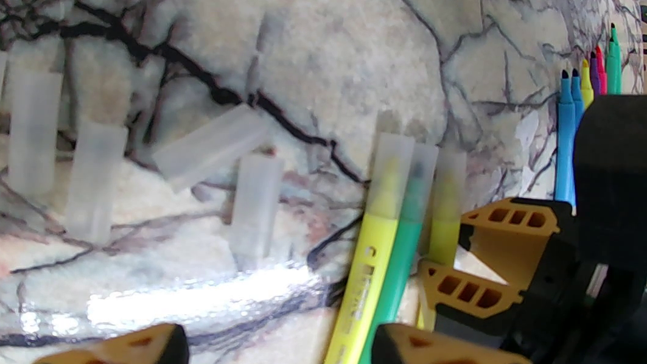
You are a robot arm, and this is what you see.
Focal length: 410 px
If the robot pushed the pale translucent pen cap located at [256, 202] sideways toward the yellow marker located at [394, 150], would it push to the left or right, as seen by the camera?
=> right
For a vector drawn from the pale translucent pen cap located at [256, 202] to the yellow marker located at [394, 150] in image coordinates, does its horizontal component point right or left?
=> right
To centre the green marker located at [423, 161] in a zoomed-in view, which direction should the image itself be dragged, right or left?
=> left
